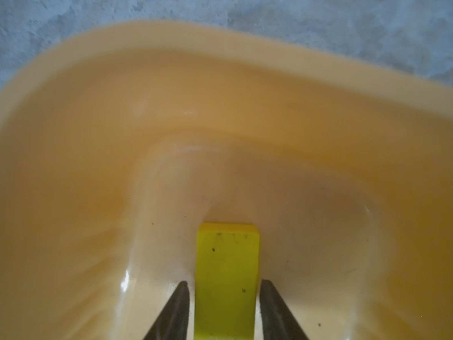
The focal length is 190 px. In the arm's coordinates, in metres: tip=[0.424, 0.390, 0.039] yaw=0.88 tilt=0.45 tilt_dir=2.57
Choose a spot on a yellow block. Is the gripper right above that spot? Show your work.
Yellow block: pixel (228, 242)
Going straight down, the gripper lands at: (227, 285)
Error right in the image: about 0.001 m
Error up in the image: about 0.021 m
Image right, in the arm's axes = (cos(yaw), sin(yaw)) = (cos(0.88), sin(0.88)) = (0.637, 0.771)
Image up, in the arm's axes = (-sin(yaw), cos(yaw)) = (-0.771, 0.637)
Move = error right * image right + error up * image up = 0.001 * (0.637, 0.771) + 0.021 * (-0.771, 0.637) = (-0.016, 0.014) m
Target = tip + move = (0.424, 0.390) + (-0.016, 0.014) = (0.408, 0.404) m
Length of the move = sqrt((-0.016)^2 + 0.014^2) = 0.021 m
Lined up (within 0.02 m)? 0.021 >= 0.02, so no
